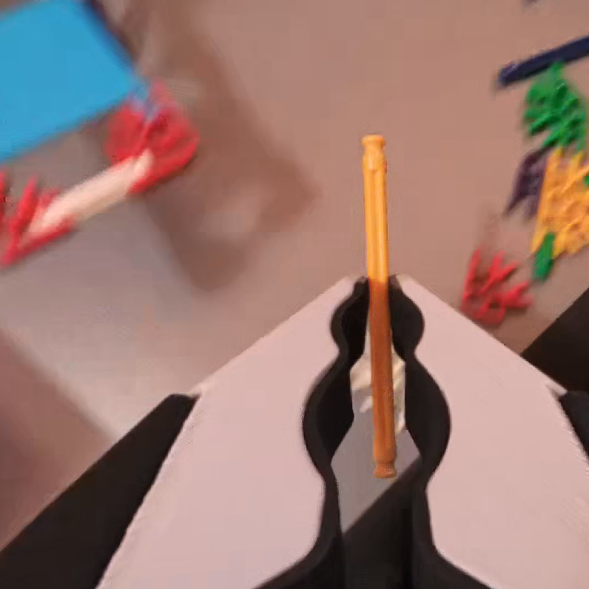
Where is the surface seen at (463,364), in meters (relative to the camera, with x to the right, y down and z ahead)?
(0.030, 0.012, 0.098)

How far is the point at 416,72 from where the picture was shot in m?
0.229

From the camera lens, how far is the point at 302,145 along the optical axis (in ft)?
0.755

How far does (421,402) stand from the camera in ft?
0.330

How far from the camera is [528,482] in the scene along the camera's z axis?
0.241 ft

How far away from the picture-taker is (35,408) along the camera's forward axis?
0.223 meters

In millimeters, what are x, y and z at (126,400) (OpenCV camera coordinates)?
(-55, 38, 218)

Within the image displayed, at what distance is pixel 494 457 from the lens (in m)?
0.078

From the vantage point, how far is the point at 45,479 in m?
0.216

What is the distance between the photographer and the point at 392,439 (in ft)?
0.479

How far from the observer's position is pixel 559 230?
19.9 centimetres
